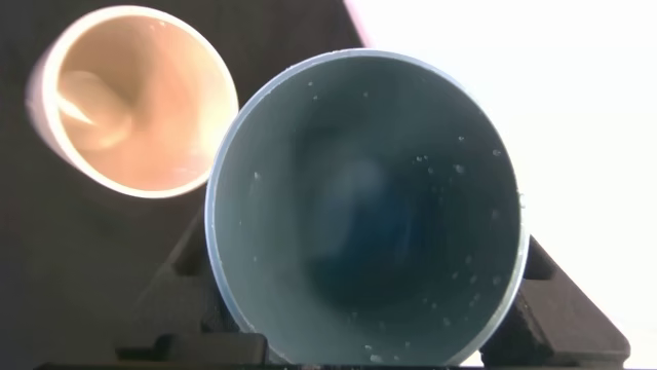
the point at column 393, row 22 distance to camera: 16.4 inches
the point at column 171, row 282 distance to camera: 3.1 inches
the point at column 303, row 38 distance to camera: 13.5 inches
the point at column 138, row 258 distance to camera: 9.7 inches
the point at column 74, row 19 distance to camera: 7.8 inches
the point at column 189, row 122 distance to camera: 7.1 inches
